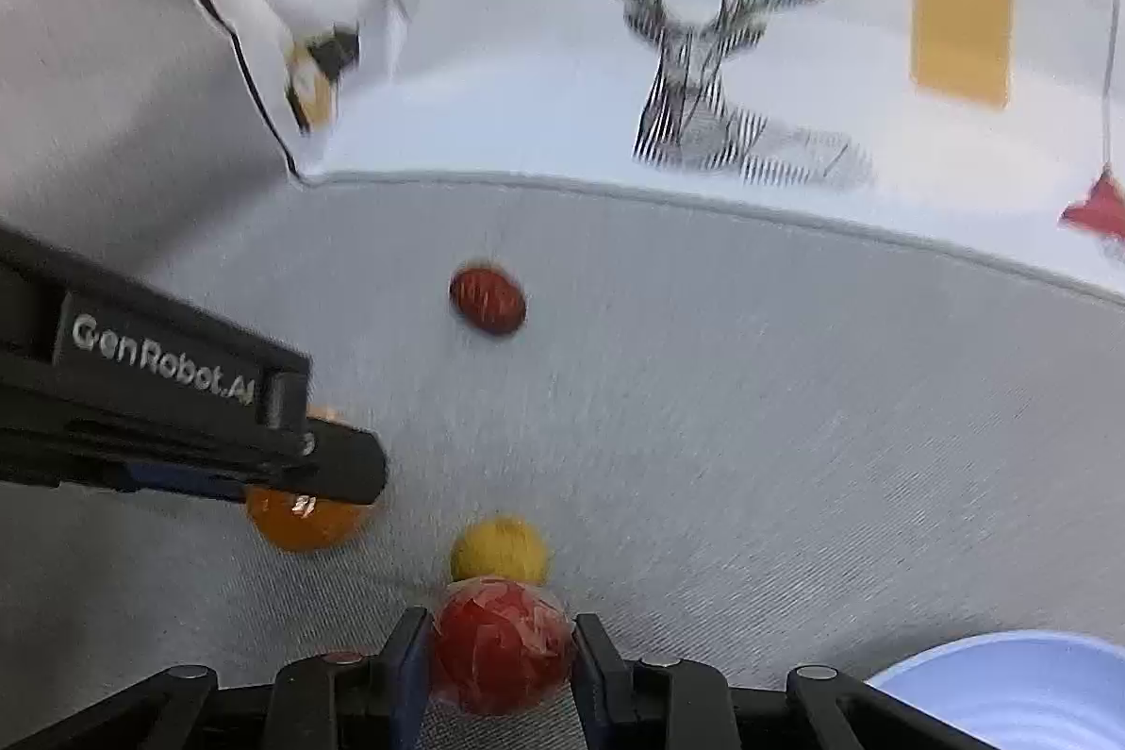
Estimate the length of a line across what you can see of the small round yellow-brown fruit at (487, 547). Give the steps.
True size ≈ 2.7 cm
Edge pixels: (453, 546), (548, 551)
Apparent size = √((548 − 453)² + (551 − 546)²) = 95 px
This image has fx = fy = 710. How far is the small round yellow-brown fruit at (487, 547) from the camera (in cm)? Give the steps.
Distance = focal length × true size / apparent size = 710 × 2.7 / 95 = 20.2 cm
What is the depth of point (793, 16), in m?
0.310
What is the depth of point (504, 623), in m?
0.132
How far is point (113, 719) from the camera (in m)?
0.076
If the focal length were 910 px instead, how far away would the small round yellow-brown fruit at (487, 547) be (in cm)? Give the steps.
Distance = focal length × true size / apparent size = 910 × 2.7 / 95 = 25.9 cm
